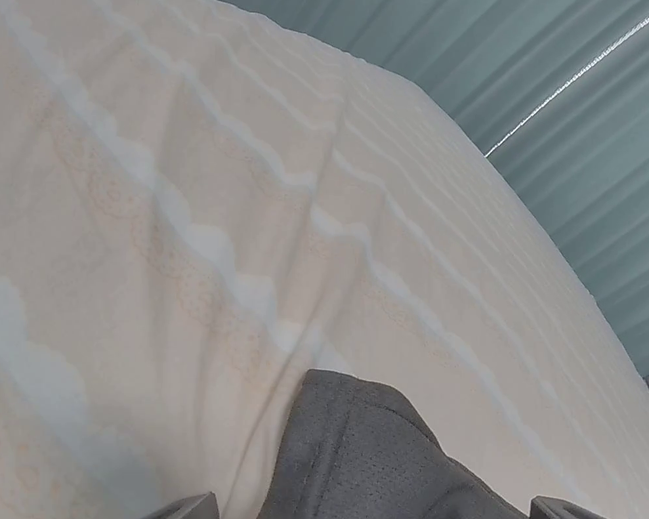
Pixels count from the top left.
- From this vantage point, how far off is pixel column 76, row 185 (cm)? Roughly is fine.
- About 11 cm.
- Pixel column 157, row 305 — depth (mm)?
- I'd estimate 99 mm.
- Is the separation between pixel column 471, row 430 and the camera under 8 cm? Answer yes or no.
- No
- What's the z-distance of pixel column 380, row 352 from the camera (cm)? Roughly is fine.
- Depth: 14 cm.
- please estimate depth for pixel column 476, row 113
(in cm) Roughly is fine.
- It's 122 cm away.
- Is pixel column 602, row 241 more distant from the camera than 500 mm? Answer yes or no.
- Yes
